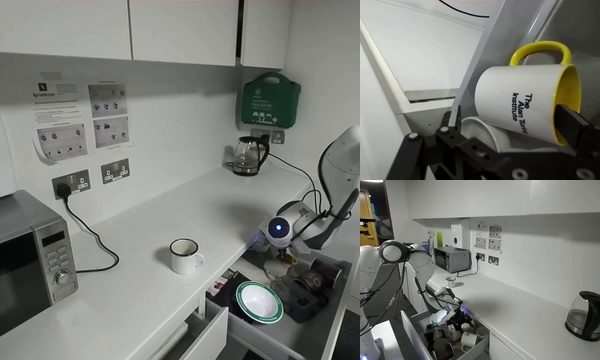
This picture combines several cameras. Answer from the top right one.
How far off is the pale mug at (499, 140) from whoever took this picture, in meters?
I'd say 0.234 meters.

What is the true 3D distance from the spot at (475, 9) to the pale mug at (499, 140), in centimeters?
85.0 centimeters or so.

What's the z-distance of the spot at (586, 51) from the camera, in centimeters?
About 19.9 centimeters from the camera.

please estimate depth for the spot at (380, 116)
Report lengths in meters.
Its depth is about 0.176 meters.

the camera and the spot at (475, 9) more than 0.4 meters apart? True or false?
true

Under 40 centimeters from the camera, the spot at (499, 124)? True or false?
true

